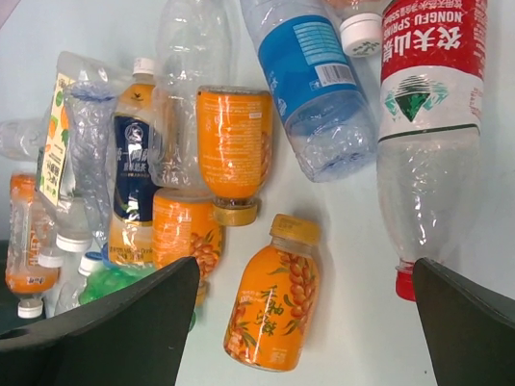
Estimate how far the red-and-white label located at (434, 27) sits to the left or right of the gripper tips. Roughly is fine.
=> right 7 centimetres
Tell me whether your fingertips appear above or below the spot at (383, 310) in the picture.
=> above
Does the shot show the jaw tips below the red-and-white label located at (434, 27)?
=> yes
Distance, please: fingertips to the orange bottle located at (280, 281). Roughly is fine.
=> 14 centimetres
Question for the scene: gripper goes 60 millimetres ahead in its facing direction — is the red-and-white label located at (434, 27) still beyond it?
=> yes
